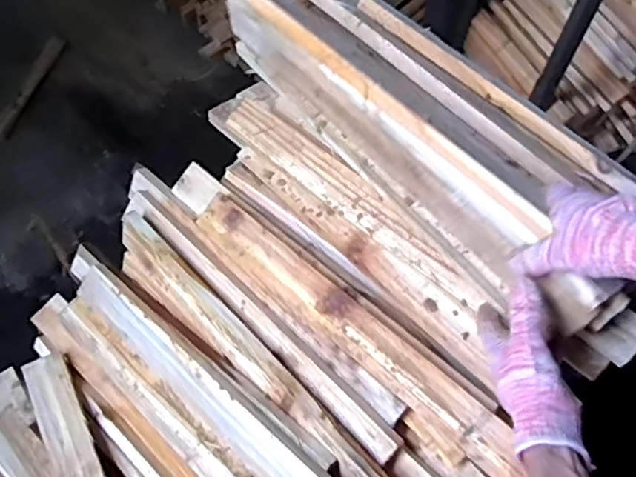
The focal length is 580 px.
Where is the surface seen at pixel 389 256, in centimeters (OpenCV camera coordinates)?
(8.5, 2.2, 69.3)

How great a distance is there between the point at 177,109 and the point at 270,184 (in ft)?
4.907

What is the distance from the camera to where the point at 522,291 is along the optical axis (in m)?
0.516

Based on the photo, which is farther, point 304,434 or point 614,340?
point 304,434

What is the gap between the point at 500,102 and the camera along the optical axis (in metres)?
0.709

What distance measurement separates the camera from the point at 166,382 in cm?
73.3

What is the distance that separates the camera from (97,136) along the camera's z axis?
6.712 ft

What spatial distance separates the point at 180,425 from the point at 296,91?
436 millimetres

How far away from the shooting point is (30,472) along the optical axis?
726 millimetres

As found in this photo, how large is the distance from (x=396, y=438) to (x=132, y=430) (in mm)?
336

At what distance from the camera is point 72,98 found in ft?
6.806

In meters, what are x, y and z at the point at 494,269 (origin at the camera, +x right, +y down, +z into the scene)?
(0.182, 0.032, 0.604)

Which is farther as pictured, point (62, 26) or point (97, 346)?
point (62, 26)

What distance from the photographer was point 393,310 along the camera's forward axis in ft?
2.322

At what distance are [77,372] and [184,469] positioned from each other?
0.215 m

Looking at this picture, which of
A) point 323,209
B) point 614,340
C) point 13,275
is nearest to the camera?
point 614,340

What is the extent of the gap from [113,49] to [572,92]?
5.558 ft

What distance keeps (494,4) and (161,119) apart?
3.911 feet

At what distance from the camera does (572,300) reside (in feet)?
1.727

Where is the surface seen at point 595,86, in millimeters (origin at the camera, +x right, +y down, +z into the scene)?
(781, -429, 1645)

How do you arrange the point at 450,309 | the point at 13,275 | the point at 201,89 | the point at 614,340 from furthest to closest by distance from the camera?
1. the point at 201,89
2. the point at 13,275
3. the point at 450,309
4. the point at 614,340

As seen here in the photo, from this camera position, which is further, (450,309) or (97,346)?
(97,346)

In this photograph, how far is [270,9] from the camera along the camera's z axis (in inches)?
25.76
